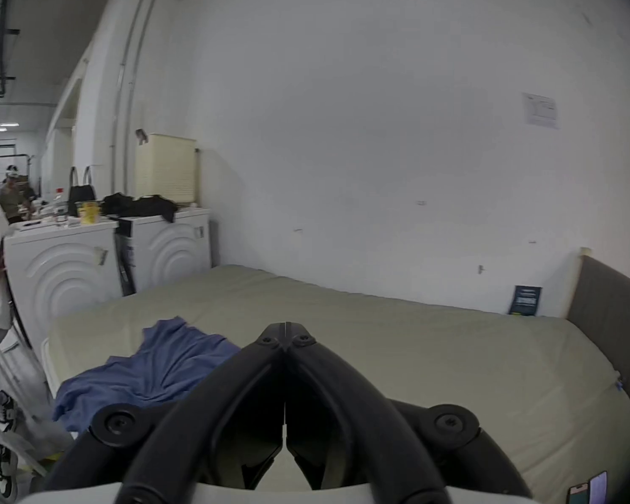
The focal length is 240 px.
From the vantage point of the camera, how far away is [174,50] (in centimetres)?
142.2

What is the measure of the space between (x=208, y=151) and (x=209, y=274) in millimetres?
895

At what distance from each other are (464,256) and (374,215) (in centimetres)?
48.7

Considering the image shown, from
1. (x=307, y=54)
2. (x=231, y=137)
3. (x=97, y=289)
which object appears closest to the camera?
(x=97, y=289)

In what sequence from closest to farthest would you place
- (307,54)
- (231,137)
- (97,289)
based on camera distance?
1. (97,289)
2. (307,54)
3. (231,137)

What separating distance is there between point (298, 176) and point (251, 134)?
0.430m

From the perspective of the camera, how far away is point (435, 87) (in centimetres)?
88.1

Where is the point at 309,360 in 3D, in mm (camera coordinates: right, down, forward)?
(-1, 39, 81)

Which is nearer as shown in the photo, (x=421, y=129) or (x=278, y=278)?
(x=421, y=129)

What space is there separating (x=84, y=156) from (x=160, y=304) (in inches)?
61.35

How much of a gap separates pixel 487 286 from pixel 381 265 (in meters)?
0.567

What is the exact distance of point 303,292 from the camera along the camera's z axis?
1145 millimetres

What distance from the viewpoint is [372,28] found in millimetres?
885

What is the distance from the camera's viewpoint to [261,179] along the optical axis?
1.358 metres

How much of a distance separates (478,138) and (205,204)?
1.732 meters

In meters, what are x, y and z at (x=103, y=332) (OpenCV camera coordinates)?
(-0.716, 0.312, 0.587)

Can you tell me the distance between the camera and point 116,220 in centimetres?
93.7

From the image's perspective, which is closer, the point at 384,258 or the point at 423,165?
the point at 423,165

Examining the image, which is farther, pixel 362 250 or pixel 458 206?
pixel 362 250

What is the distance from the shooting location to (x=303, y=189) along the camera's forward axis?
4.167ft

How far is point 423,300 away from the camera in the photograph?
1136 millimetres

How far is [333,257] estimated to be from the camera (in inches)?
50.48

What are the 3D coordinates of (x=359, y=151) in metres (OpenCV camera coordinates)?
(0.231, -0.491, 1.106)
